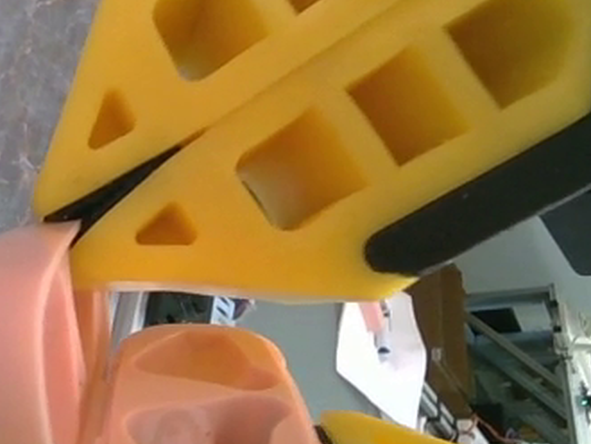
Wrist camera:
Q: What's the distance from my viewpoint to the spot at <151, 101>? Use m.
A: ~0.073m.
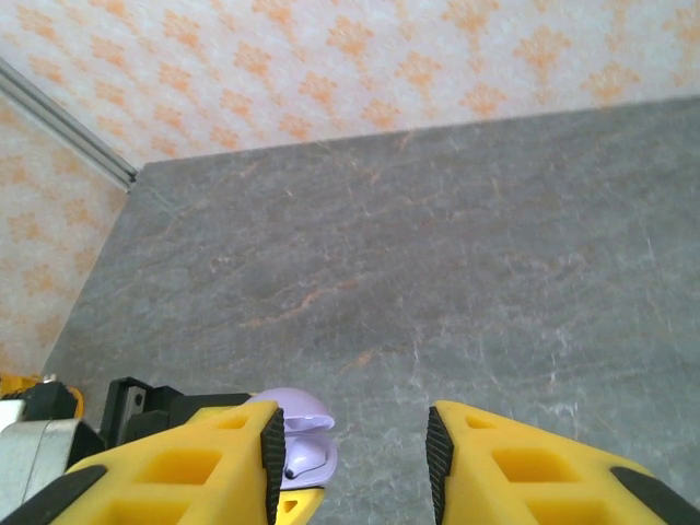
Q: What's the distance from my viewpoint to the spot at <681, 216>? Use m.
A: ~0.431m.
